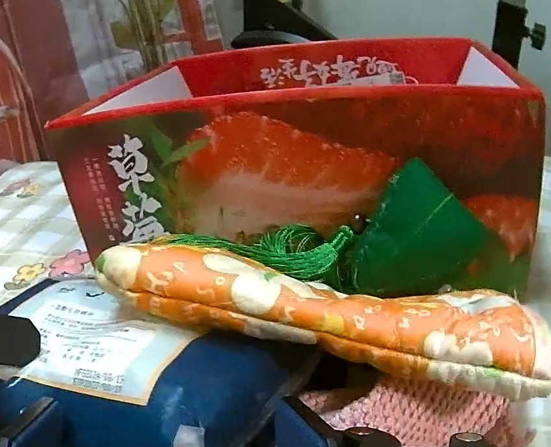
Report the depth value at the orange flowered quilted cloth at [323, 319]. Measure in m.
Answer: approx. 0.141 meters
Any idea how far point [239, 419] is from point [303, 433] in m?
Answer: approx. 0.026 meters
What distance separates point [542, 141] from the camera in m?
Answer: approx. 0.230 meters
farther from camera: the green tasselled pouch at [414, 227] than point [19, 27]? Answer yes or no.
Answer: no
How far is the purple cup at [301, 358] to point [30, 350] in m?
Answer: not in this picture
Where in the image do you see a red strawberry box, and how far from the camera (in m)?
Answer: [310, 148], 0.265 meters
